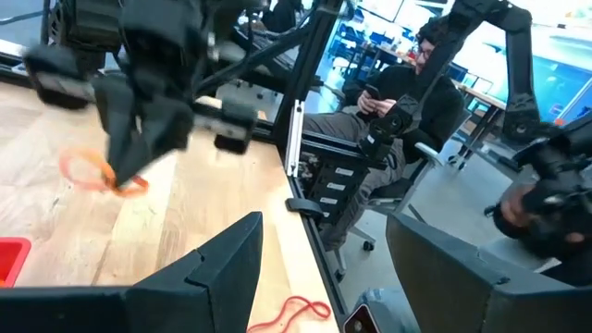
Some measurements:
How much more must the gripper move forward for its fingers to be level with the red basket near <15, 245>? (Unit: mm) Roughly is fine.
Answer: 74 mm
If you want to line up with the red basket, is it a left or a right move?
Answer: left
Depth reading at the phone near <361, 315>? (Unit: mm) Roughly is fine.
Answer: 281 mm
Quick one: lateral offset from the jaws to the phone near <361, 315>? (Unit: mm) Roughly is fine.
Answer: 49 mm to the right
